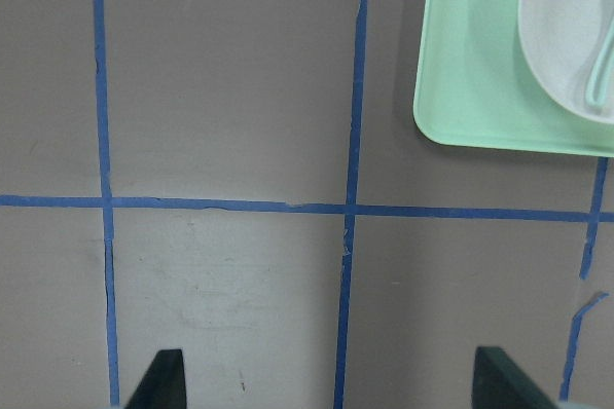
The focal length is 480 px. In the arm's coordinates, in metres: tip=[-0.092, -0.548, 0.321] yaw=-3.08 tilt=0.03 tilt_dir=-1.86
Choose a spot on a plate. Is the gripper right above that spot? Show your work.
Plate: pixel (563, 33)
Where the gripper would land: (308, 228)
Gap right in the picture ≈ 0.235 m
Gap up in the picture ≈ 0.178 m
Picture right, in the arm's axes = (cos(yaw), sin(yaw)) = (cos(-3.08), sin(-3.08)) = (-0.998, -0.062)
Picture up, in the arm's axes = (-sin(yaw), cos(yaw)) = (0.062, -0.998)
Move = gap right × picture right + gap up × picture up = 0.235 × (-0.998, -0.062) + 0.178 × (0.062, -0.998) = (-0.223, -0.192) m
Goal = tip + move = (-0.092, -0.548) + (-0.223, -0.192) = (-0.315, -0.740) m
Length of the move = √((-0.223)² + (-0.192)²) = 0.294 m
Lined up (within 0.02 m)? 0.294 ≥ 0.02, so no
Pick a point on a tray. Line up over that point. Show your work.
Tray: pixel (480, 98)
Where the gripper would land: (308, 228)
Gap right in the picture ≈ 0.163 m
Gap up in the picture ≈ 0.121 m
Picture right, in the arm's axes = (cos(yaw), sin(yaw)) = (cos(-3.08), sin(-3.08)) = (-0.998, -0.062)
Picture up, in the arm's axes = (-sin(yaw), cos(yaw)) = (0.062, -0.998)
Move = gap right × picture right + gap up × picture up = 0.163 × (-0.998, -0.062) + 0.121 × (0.062, -0.998) = (-0.155, -0.131) m
Goal = tip + move = (-0.092, -0.548) + (-0.155, -0.131) = (-0.247, -0.679) m
Length of the move = √((-0.155)² + (-0.131)²) = 0.203 m
Already lined up (within 0.02 m)? 0.203 ≥ 0.02, so no
